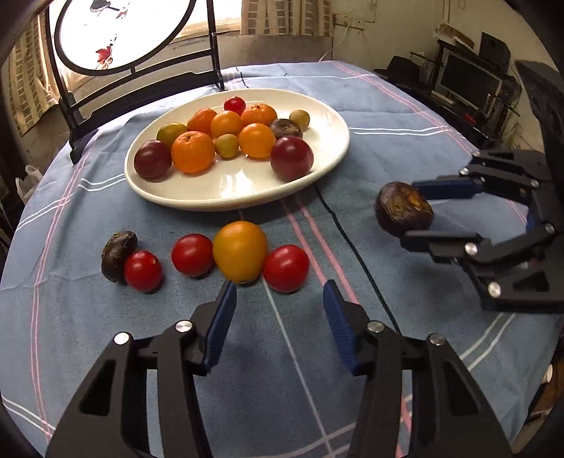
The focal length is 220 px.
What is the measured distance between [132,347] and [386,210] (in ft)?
0.49

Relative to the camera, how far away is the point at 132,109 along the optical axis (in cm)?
31.6

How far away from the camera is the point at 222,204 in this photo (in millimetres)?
143

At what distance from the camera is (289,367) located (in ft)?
0.36

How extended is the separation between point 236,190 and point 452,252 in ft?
0.57

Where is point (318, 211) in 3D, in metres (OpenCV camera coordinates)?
(0.033, -0.018, 0.182)

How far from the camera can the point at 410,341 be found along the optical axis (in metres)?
0.07

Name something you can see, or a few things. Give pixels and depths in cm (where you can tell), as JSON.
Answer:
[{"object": "red tomato", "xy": [286, 268], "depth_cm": 12.4}, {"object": "blue striped cloth", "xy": [387, 116], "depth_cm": 31.2}, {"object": "dark brown wrinkled fruit", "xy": [403, 208], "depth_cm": 12.0}, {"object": "yellow-orange fruit", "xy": [240, 256], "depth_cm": 12.8}, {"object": "white oval plate", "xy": [246, 192]}, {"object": "round painted screen", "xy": [120, 31]}]

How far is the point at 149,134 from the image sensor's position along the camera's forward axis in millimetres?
226

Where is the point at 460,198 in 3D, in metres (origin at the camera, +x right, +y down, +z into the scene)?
(0.134, -0.025, 0.117)

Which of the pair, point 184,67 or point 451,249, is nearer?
point 451,249

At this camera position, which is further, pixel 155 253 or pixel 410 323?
pixel 155 253

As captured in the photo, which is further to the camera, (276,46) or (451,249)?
(276,46)

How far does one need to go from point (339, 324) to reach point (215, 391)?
85mm

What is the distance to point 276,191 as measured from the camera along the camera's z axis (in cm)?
14.7

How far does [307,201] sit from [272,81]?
1.289ft

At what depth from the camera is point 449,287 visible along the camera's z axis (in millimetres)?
133

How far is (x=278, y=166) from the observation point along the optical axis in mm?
175
